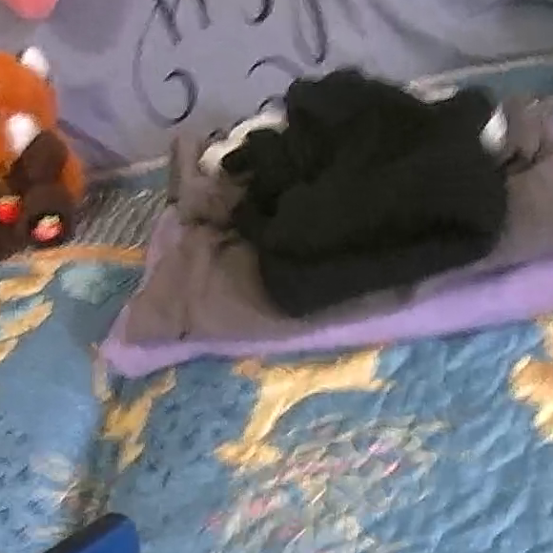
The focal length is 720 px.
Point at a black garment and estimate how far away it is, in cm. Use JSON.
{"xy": [377, 191], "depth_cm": 43.8}
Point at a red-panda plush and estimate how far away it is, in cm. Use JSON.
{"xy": [6, 182], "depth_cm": 66.6}
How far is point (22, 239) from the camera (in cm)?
69.0
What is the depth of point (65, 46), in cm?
73.6
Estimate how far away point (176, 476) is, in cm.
46.4
